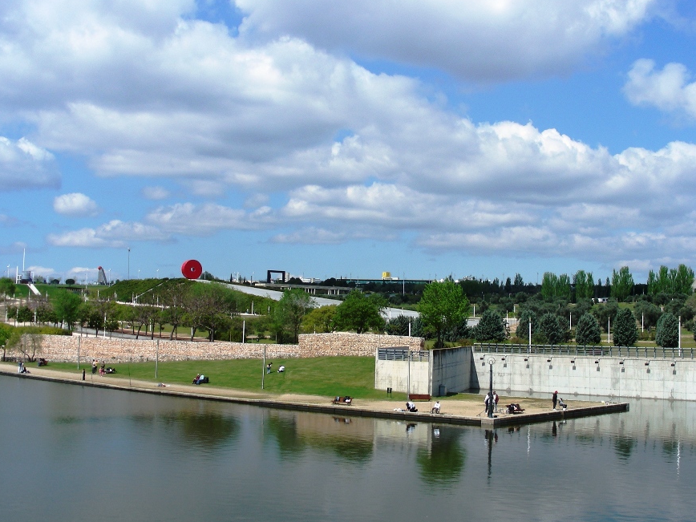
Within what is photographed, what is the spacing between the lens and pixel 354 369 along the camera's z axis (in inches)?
2518

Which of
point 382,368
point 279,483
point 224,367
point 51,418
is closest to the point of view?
point 279,483

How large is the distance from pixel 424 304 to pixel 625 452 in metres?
38.7

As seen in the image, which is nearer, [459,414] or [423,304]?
[459,414]

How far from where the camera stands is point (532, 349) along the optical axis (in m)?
69.7

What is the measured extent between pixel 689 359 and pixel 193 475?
42.2 meters

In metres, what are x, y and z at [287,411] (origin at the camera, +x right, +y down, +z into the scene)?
(-3.99, 9.95, 51.58)

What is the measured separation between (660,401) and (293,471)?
3654cm

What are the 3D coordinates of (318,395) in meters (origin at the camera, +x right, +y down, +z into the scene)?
(-2.12, 9.81, 56.87)

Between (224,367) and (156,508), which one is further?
(224,367)

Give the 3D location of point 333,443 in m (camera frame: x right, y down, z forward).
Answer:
(-0.77, 9.43, 40.45)

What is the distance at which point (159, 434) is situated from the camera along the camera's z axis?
4259cm

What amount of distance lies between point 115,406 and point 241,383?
38.5ft

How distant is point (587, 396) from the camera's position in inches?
2466

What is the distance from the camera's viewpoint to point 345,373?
207 feet

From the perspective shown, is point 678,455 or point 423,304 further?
point 423,304

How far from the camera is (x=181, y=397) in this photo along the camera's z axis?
191 ft

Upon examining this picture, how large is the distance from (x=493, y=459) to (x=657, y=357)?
29.4m

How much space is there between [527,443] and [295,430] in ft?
42.0

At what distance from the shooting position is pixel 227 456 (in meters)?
36.9

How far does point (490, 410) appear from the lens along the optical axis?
48.2m

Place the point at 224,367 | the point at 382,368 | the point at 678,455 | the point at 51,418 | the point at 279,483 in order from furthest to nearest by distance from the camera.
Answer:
the point at 224,367
the point at 382,368
the point at 51,418
the point at 678,455
the point at 279,483

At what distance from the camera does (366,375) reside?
61749mm
